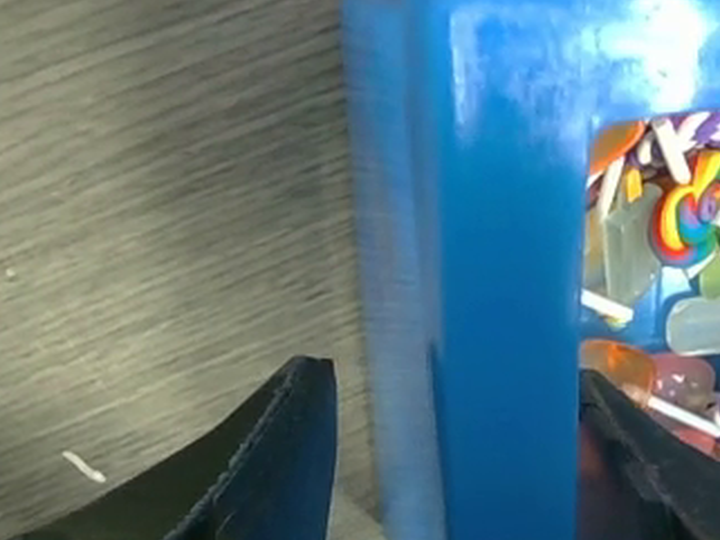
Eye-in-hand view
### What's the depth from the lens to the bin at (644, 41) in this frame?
7.3 cm.

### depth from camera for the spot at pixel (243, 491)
9.1 cm.

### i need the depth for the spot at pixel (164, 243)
17.9 cm.

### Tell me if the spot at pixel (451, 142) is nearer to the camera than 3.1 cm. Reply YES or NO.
NO.

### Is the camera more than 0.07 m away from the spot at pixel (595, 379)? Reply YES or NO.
YES.

